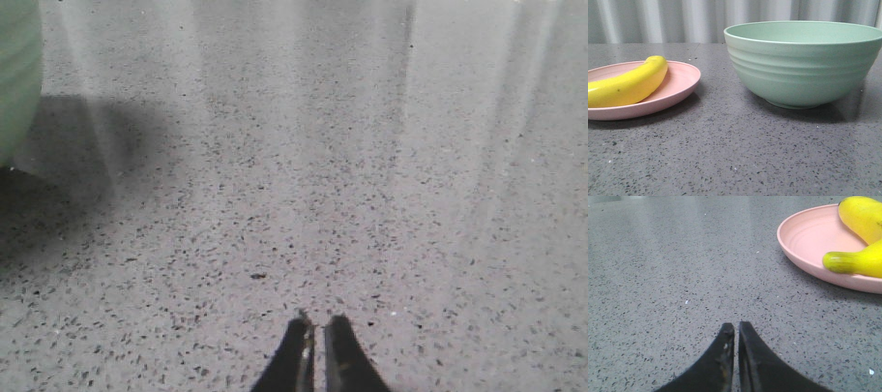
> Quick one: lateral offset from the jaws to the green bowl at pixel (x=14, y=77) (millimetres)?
That's 119 millimetres left.
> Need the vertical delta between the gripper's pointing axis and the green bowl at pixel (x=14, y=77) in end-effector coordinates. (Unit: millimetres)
That's 58 millimetres up, gripper frame.
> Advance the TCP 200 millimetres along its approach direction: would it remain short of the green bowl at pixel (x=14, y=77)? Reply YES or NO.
NO
